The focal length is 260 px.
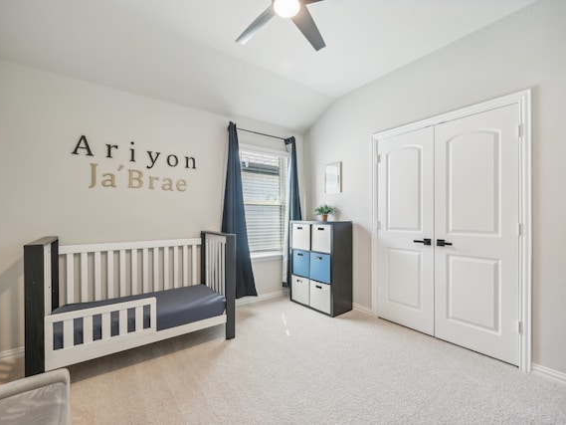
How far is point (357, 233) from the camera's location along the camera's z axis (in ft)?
10.5

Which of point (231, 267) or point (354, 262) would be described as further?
point (354, 262)

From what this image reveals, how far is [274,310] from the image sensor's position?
10.5ft

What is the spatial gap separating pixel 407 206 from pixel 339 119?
1.46 metres

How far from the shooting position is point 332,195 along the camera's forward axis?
138 inches

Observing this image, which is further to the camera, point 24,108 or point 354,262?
point 354,262

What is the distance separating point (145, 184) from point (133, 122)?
63 cm

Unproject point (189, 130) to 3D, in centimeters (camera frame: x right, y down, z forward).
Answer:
(-106, -93, 302)

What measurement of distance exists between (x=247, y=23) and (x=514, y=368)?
3.43 m

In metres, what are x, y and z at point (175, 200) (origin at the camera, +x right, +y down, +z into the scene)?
(-1.19, -0.13, 2.94)

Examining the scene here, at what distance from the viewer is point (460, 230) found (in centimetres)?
229

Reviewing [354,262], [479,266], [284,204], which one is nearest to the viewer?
[479,266]

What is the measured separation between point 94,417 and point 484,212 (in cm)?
306

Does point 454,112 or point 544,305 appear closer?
point 544,305

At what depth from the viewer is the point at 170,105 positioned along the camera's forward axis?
2.90 metres

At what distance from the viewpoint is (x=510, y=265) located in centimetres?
200

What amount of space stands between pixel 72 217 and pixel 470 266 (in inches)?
139

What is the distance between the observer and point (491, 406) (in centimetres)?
158

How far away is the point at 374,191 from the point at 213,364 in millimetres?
2321

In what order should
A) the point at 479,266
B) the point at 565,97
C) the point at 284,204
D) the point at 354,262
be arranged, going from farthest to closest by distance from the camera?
1. the point at 284,204
2. the point at 354,262
3. the point at 479,266
4. the point at 565,97

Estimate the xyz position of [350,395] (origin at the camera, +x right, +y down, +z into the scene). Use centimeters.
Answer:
(44, 118, 169)

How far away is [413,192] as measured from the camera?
2632 mm

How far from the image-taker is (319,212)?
3.39 m
